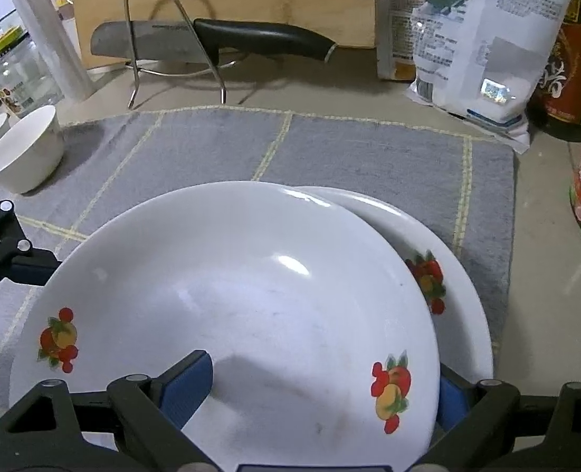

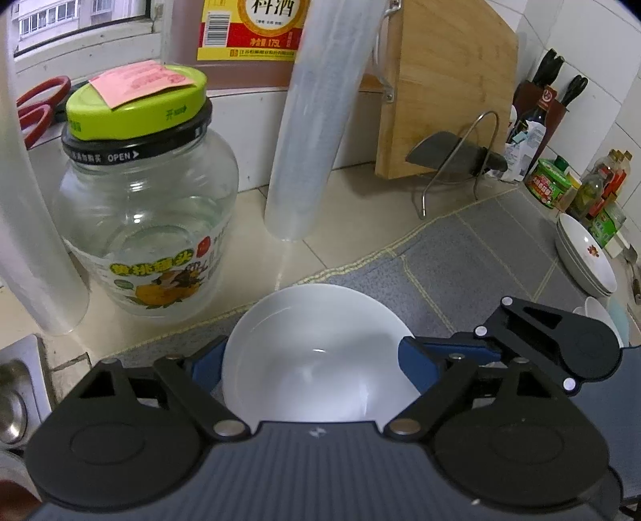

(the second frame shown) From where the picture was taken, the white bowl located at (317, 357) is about 17.7 cm away.
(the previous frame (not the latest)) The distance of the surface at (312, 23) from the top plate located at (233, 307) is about 23.6 cm.
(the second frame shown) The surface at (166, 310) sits 17.5 cm from the camera.
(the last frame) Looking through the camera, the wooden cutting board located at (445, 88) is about 25.3 cm away.
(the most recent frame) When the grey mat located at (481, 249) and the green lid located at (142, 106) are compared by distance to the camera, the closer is the green lid.
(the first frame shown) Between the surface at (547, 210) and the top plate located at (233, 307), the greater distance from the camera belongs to the surface at (547, 210).
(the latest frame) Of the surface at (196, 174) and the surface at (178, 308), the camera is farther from the surface at (178, 308).
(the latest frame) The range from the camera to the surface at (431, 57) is 21.9 cm.
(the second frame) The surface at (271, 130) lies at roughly 25.5 cm from the camera.
